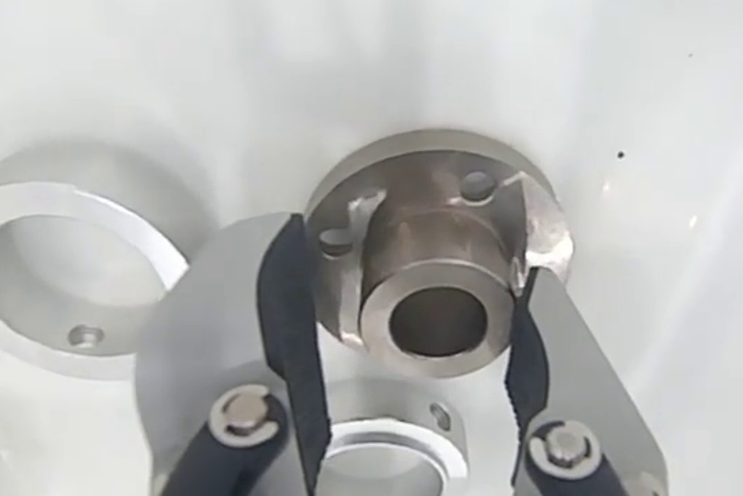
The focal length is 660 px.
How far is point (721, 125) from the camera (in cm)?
12.3
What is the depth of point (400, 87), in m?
0.119
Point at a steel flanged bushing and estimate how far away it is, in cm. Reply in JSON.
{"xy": [430, 231], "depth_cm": 12.0}
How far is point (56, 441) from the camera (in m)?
0.179
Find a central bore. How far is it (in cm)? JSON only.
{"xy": [437, 322], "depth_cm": 12.8}
